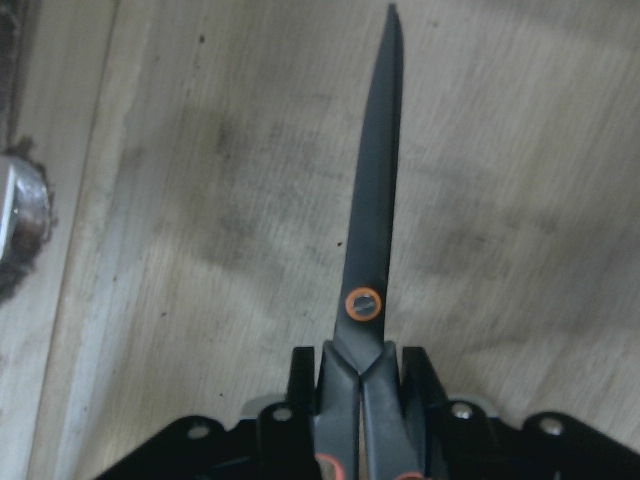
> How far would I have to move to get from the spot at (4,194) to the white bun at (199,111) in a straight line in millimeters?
Can't see any white bun
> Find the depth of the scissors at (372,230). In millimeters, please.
133 mm
